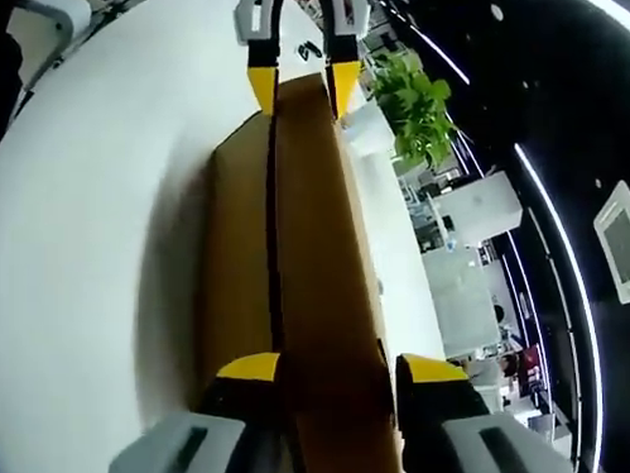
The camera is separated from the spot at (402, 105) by 0.61 m.
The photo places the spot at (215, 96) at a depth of 0.30 m.
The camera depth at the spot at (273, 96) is 0.18 m.
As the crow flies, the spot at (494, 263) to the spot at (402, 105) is 5.62 m.
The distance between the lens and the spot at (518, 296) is 4.32 m.
